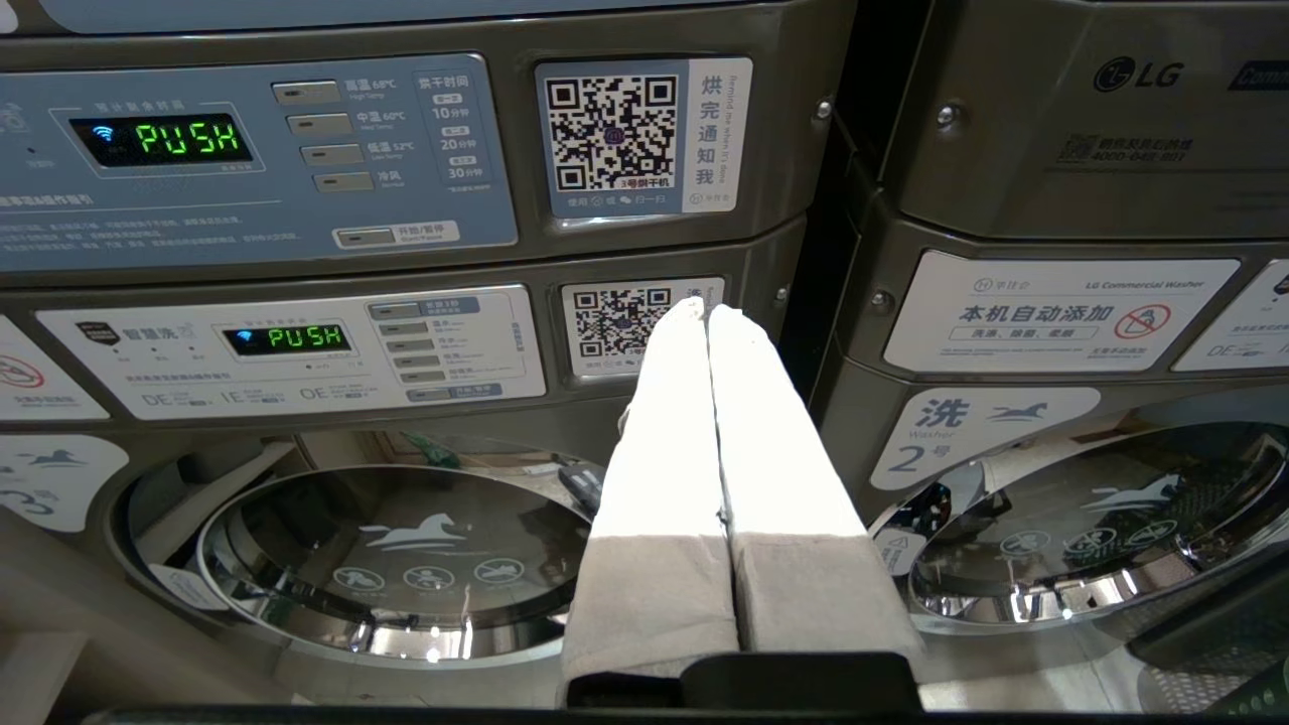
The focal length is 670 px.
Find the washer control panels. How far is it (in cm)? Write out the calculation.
Location: (282, 342)
Edge pixels: (87, 366), (536, 342)
Size in pixels = sqrt((536 - 87)**2 + (366 - 342)**2) = 450 px
Actual size ~ 28.5 cm
Distance from the camera = focal length * actual size / size in pixels = 670 * 28.5 / 450 = 42.4 cm
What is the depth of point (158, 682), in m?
0.975
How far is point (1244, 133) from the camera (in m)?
0.334
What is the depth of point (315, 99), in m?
0.293
